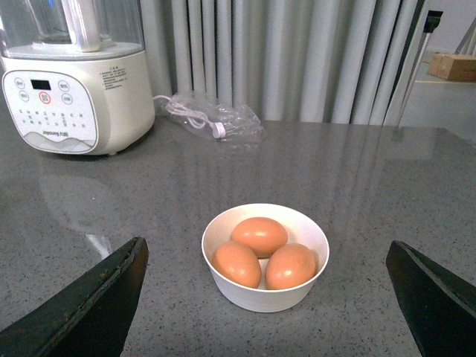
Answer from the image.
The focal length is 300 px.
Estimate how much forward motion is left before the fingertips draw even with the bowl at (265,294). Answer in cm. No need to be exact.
~8 cm.

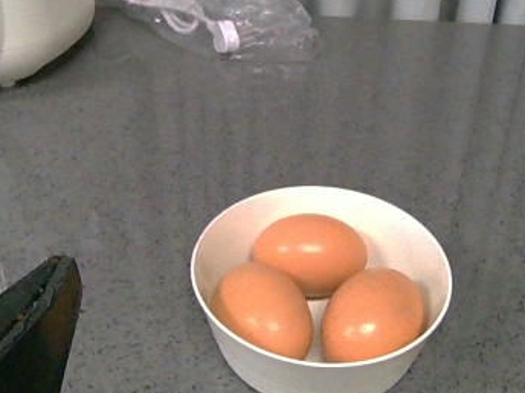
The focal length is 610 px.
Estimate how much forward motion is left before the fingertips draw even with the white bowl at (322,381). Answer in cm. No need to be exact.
~9 cm.

